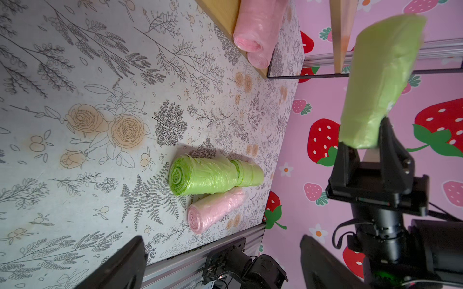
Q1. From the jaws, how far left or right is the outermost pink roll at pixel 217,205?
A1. left by 1.5 centimeters

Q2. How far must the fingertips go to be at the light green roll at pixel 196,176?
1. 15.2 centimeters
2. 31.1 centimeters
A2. 1

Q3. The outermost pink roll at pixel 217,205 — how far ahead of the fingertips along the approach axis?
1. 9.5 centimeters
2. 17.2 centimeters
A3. 2

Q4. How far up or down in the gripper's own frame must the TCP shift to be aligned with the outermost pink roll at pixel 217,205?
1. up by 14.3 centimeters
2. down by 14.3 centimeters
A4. 2

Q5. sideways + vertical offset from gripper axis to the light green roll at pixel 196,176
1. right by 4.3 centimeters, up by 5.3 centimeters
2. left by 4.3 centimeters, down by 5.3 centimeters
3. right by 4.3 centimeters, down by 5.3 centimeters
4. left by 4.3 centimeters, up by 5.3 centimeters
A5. 2

